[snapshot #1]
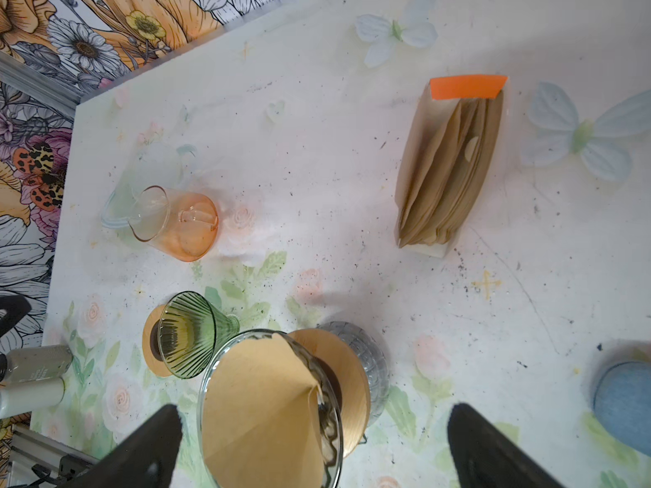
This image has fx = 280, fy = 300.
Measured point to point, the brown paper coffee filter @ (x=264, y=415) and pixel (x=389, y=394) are 15cm apart.
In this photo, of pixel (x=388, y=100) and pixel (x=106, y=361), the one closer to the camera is pixel (x=388, y=100).
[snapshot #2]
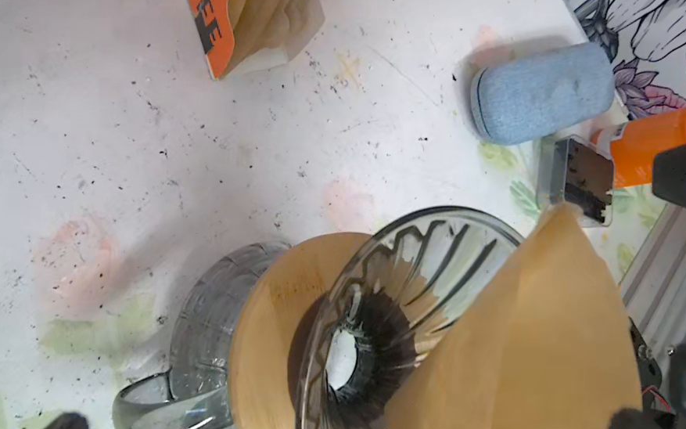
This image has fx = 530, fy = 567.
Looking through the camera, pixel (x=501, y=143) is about 40cm away.
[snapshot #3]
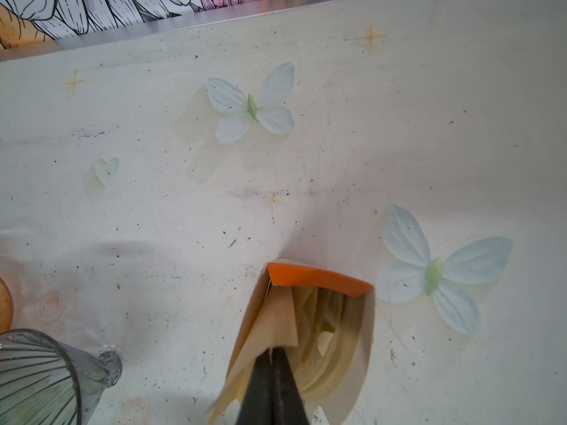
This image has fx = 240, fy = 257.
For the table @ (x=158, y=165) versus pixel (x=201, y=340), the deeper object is the table @ (x=158, y=165).
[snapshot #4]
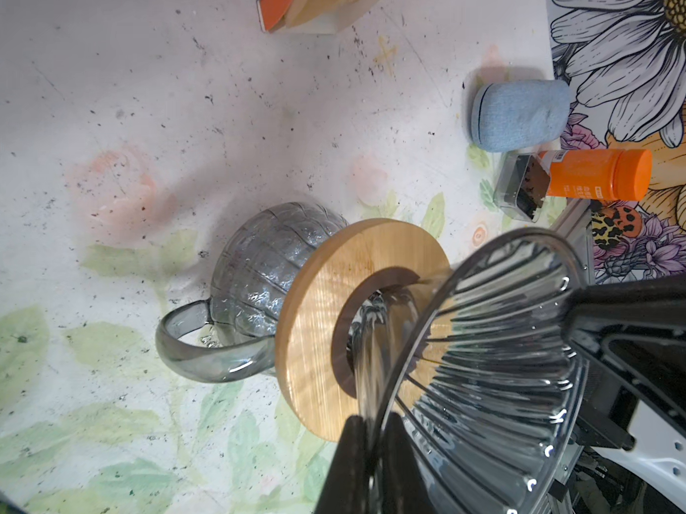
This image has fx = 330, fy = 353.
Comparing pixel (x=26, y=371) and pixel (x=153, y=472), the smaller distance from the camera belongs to pixel (x=26, y=371).
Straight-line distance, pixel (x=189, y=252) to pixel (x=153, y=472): 13cm.
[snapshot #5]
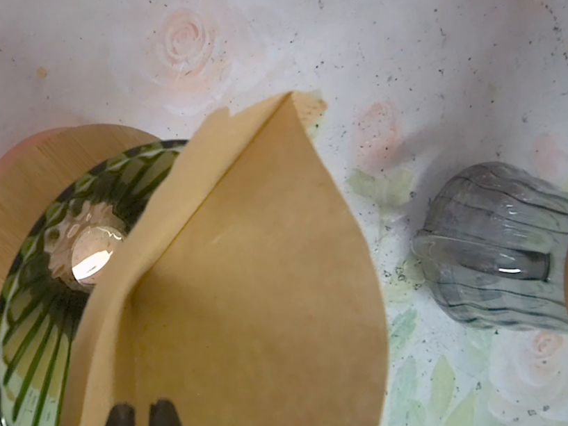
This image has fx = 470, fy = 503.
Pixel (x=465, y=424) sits 43cm from the camera.
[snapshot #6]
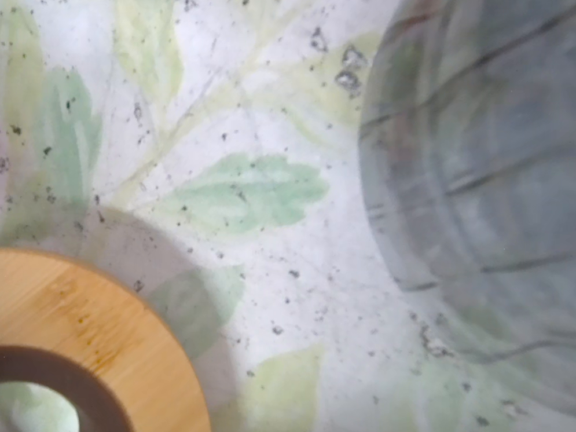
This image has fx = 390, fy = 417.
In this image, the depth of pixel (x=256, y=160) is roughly 12cm.
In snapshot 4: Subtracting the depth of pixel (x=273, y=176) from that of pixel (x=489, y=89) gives 7cm.
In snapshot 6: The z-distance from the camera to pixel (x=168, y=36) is 12cm.
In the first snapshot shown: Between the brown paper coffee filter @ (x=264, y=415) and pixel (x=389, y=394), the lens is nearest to the brown paper coffee filter @ (x=264, y=415).
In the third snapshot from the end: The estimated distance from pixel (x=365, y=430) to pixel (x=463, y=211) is 29cm.
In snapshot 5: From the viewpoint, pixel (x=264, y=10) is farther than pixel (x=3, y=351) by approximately 20cm.
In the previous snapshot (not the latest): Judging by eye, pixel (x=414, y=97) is 37cm from the camera.
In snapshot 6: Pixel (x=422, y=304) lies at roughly 10cm from the camera.
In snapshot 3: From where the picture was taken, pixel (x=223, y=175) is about 26cm away.
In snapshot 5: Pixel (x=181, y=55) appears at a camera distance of 27cm.
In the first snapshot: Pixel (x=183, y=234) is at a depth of 38cm.
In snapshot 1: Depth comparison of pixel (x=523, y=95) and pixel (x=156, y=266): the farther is pixel (x=156, y=266).
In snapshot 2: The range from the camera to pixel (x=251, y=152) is 32cm.
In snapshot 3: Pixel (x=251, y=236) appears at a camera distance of 24cm.
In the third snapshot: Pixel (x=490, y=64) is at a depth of 25cm.
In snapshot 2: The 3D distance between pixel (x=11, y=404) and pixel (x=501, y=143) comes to 34cm.
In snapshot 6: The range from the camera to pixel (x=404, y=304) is 11cm.
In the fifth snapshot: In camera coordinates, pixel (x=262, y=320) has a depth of 13cm.
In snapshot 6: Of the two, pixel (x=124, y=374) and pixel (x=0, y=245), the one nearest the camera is pixel (x=124, y=374).
